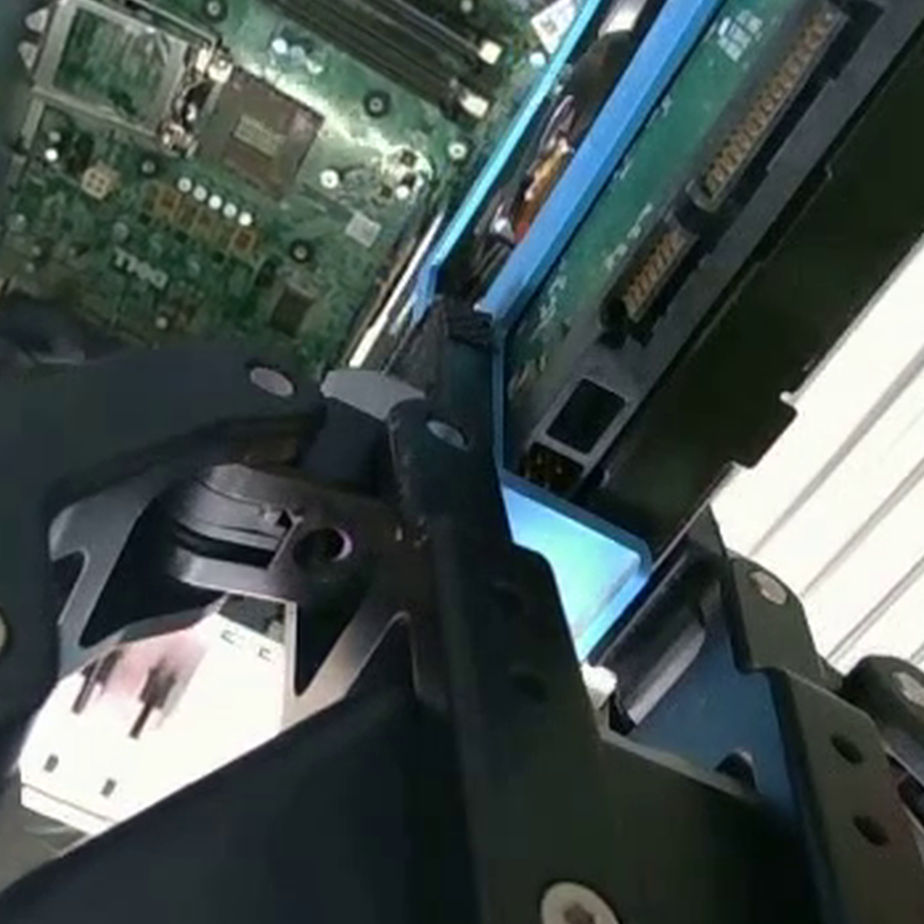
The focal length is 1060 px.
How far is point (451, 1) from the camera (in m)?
0.410
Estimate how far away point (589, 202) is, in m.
0.146
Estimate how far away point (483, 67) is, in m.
0.414
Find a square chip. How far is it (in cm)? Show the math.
Position in the image: (260, 133)
Opposite edges: (212, 109), (304, 157)
Apparent size = √((304 − 212)² + (157 − 109)²) = 104 px
Actual size ≈ 4.3 cm
Distance = focal length × actual size ÷ apparent size = 1060 × 4.3 ÷ 104 = 43.8 cm
